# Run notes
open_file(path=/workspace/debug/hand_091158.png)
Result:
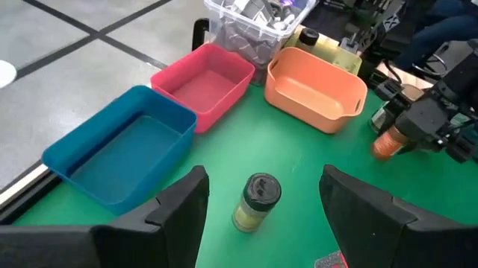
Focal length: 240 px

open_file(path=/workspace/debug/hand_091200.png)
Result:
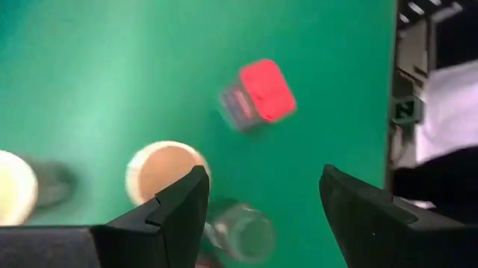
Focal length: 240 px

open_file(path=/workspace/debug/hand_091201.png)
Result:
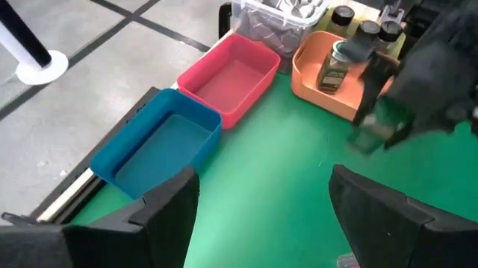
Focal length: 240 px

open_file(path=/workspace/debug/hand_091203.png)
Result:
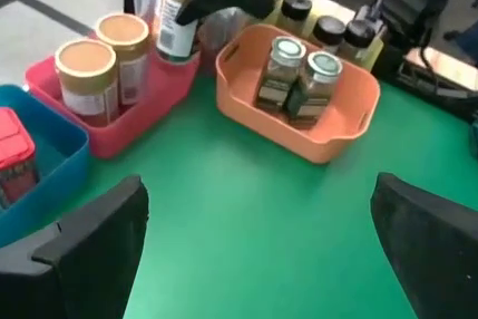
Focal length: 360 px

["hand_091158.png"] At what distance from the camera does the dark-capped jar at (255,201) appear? 0.287 metres.
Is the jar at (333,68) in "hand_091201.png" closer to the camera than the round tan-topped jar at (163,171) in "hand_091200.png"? No.
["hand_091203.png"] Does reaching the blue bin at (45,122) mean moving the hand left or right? Left.
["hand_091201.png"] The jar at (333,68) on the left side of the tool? No.
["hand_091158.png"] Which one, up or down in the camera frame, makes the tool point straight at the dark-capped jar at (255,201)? Down.
